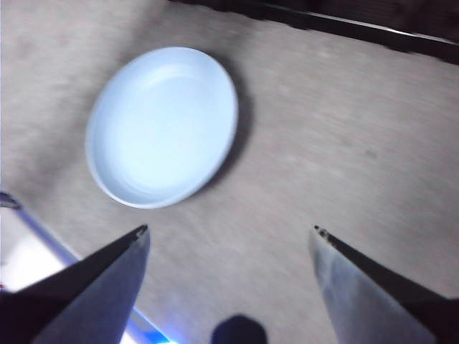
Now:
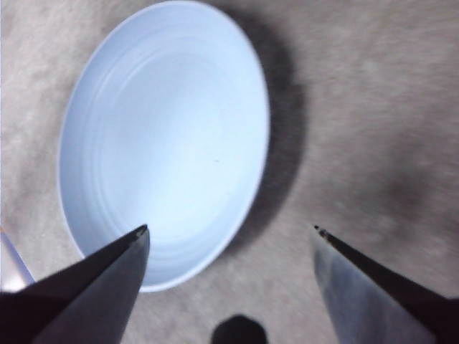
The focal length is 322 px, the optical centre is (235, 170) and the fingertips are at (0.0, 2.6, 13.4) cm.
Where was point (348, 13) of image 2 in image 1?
[272, 63]
